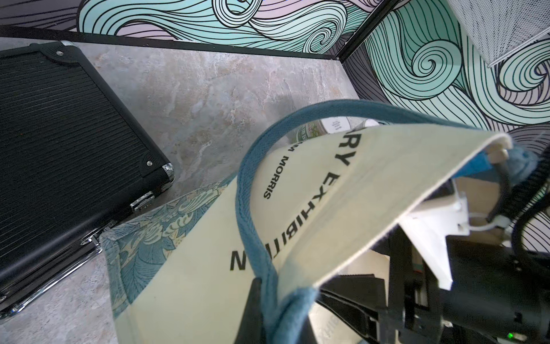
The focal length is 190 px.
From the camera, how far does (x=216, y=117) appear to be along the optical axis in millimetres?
385

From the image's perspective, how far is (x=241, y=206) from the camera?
0.396 feet

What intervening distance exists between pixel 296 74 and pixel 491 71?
0.494m

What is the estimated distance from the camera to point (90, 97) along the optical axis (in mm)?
235

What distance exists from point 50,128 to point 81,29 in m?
0.235

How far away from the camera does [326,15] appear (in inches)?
21.77

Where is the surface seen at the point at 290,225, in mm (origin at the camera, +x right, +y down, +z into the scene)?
(9, 23, 97)

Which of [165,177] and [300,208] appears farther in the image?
[165,177]

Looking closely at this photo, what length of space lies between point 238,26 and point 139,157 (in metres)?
0.391

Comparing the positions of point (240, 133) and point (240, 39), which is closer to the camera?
point (240, 133)

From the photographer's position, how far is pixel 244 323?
6.6 centimetres

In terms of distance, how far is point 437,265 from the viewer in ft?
0.330

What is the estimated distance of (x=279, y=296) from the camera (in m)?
0.077

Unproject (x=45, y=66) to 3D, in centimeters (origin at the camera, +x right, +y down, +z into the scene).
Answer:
(-26.2, -11.9, 22.3)

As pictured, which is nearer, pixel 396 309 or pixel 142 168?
pixel 396 309

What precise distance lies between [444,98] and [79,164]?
0.834 metres

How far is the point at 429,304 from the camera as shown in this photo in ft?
0.408
